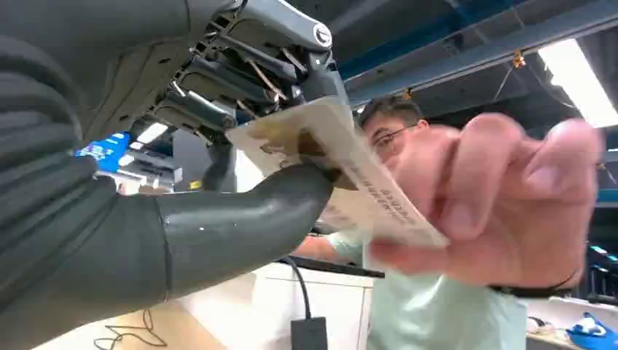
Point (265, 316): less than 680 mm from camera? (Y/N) Y
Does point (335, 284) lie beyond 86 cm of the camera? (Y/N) N
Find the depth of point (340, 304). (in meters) 0.463 m
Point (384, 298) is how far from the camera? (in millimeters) 727 mm
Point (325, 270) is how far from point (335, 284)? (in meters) 0.028 m
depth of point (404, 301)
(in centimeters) 68.2 cm
